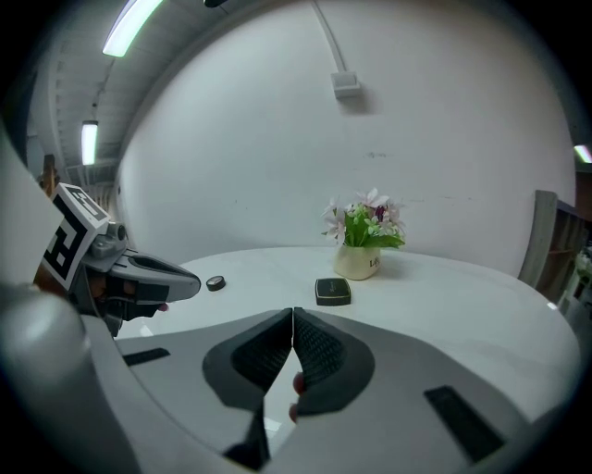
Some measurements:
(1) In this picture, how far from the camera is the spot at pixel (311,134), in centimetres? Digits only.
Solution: 41.6
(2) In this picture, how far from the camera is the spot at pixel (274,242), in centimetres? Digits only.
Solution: 59.0
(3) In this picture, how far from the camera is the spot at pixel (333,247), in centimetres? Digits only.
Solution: 50.4
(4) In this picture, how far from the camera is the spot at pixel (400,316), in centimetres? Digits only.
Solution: 17.6
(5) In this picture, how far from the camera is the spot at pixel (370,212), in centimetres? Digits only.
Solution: 23.3
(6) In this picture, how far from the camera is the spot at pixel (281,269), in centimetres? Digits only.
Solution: 38.5
